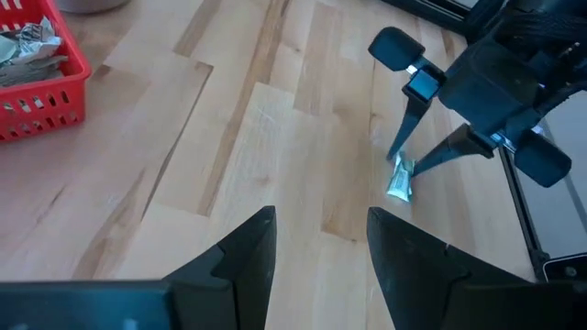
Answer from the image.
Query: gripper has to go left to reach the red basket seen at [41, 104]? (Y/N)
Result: Y
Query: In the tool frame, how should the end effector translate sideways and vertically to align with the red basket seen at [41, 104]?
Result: 17.6 cm left, then 2.9 cm up
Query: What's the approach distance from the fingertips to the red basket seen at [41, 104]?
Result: approx. 9.6 cm
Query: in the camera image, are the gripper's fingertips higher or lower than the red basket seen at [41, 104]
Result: lower
